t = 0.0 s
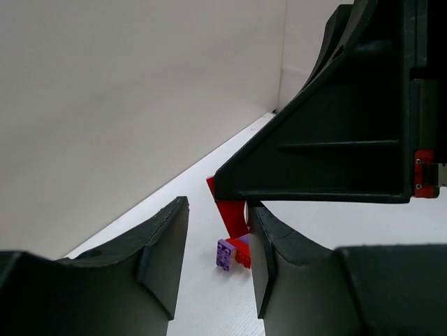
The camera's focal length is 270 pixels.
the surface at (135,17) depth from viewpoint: 45.9 cm.
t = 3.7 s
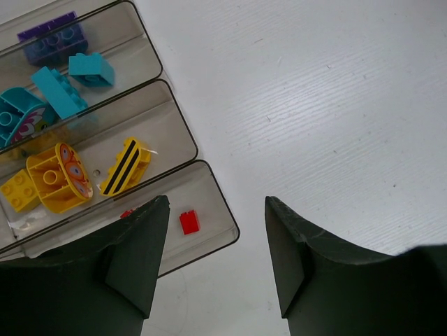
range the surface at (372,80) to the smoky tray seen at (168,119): 22.4 cm.
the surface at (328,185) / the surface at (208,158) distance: 13.1 cm.
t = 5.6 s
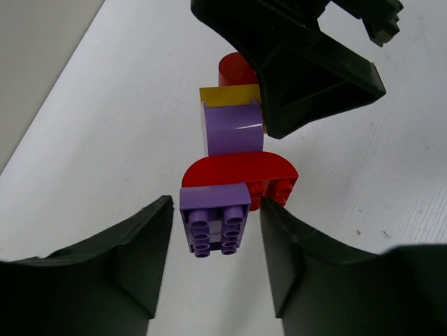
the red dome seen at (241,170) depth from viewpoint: 14.5 cm.
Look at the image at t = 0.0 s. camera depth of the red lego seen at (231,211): 14.0 cm.
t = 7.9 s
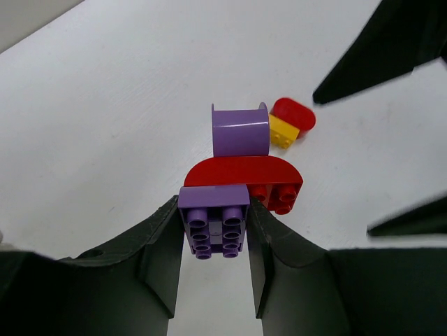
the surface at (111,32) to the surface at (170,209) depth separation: 28.5 cm.
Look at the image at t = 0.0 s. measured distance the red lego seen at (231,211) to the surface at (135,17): 45.4 cm.
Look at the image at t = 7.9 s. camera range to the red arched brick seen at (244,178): 14.2 cm.
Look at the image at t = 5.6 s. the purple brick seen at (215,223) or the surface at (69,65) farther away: The surface at (69,65).
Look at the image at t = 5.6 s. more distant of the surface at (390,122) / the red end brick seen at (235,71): The surface at (390,122).
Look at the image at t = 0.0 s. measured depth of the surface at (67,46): 40.5 cm.
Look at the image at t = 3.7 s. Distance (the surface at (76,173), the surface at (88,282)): 23.0 cm.
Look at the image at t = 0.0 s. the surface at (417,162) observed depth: 11.1 cm.
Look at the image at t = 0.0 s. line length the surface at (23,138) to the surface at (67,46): 15.6 cm.
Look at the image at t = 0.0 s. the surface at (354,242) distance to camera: 55.6 cm.
